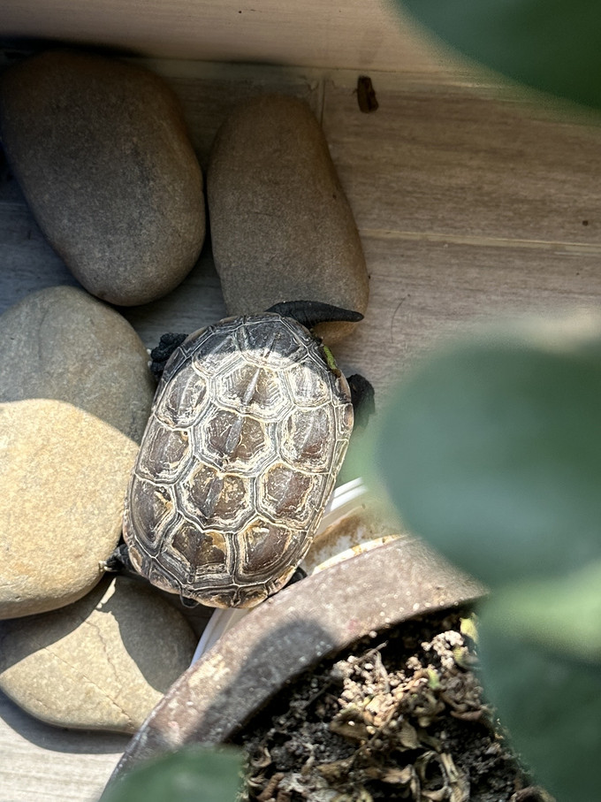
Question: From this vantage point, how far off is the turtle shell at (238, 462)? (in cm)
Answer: I'd say 42.4 cm.

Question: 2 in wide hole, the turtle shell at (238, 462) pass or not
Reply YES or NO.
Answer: NO

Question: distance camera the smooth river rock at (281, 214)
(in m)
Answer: The depth is 0.453 m.

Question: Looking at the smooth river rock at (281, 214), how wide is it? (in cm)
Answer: My estimate is 5.7 cm.

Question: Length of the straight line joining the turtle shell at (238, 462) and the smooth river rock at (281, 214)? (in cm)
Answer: About 10.6 cm, straight-line.

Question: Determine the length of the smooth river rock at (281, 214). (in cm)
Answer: Looks like 10.5 cm.

